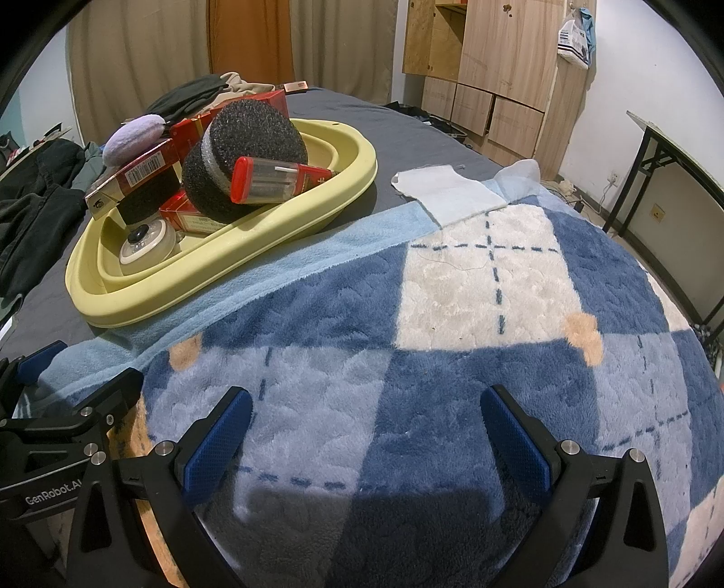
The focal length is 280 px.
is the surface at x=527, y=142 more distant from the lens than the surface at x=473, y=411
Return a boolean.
true
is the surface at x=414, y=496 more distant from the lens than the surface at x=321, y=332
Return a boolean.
false
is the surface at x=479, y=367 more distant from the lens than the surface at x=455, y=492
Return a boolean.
true
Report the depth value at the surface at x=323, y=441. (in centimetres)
8.9
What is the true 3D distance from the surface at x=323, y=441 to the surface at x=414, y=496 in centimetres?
3.7
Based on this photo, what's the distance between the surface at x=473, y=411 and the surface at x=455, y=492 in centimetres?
3.1
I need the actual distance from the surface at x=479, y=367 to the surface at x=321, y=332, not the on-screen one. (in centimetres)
6.5
